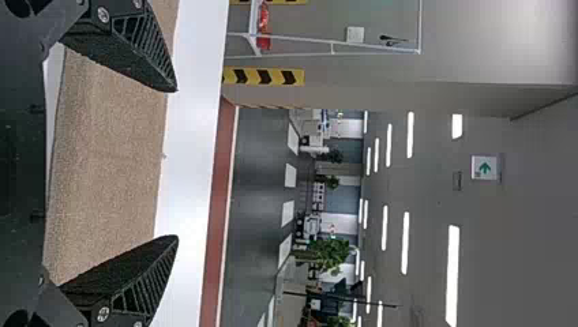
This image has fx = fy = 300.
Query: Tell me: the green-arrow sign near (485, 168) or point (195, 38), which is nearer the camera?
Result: point (195, 38)
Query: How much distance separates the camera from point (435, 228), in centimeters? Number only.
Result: 452.8
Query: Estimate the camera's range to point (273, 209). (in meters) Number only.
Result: 5.560
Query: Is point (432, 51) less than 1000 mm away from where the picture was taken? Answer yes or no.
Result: no
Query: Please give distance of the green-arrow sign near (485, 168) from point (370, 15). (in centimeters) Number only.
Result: 183.6
